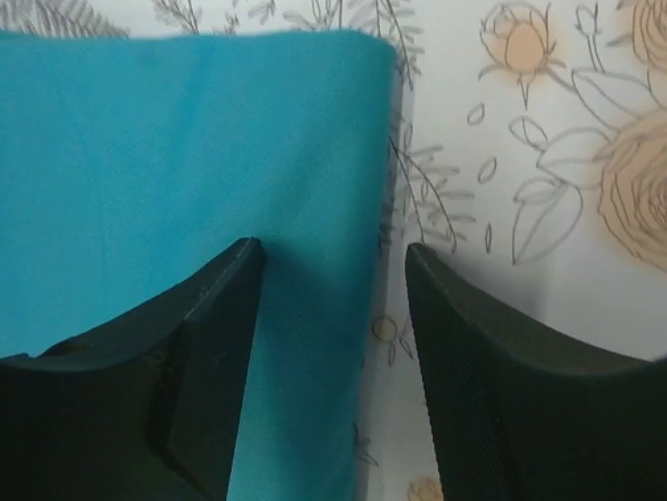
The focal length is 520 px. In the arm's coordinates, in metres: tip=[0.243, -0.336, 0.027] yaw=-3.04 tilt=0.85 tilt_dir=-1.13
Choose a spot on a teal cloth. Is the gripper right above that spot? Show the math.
Teal cloth: pixel (94, 167)
Where the gripper would land: (330, 251)
Offset right in the image ≈ -0.081 m
Offset up in the image ≈ 0.023 m
Image right, in the arm's axes = (cos(yaw), sin(yaw)) = (cos(-3.04), sin(-3.04)) = (-0.995, -0.101)
Image up, in the arm's axes = (-sin(yaw), cos(yaw)) = (0.101, -0.995)
Move = offset right · image right + offset up · image up = -0.081 · (-0.995, -0.101) + 0.023 · (0.101, -0.995) = (0.083, -0.015) m
New position = tip + move = (0.243, -0.336) + (0.083, -0.015) = (0.326, -0.351) m
Length of the move = √(0.083² + (-0.015)²) = 0.084 m
Lined up (within 0.02 m)? 0.084 ≥ 0.02, so no
